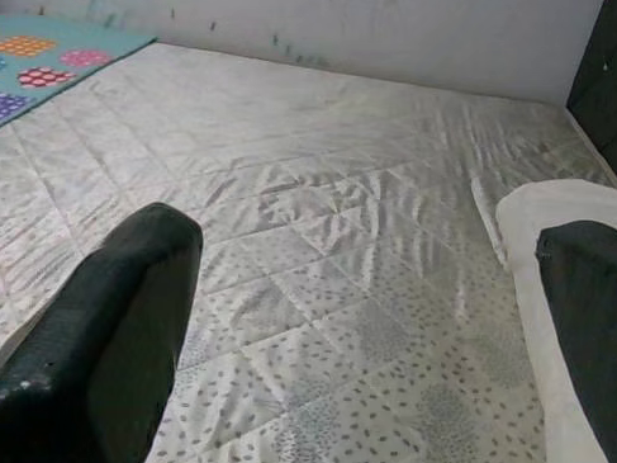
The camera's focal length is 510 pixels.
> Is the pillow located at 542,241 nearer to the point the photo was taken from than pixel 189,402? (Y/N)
Y.
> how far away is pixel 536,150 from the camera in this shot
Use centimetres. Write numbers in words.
One hundred fourteen centimetres.
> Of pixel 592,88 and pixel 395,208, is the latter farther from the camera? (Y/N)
N.
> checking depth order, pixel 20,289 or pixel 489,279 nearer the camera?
Pixel 20,289.
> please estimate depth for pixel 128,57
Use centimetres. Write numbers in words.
One hundred thirty-eight centimetres.
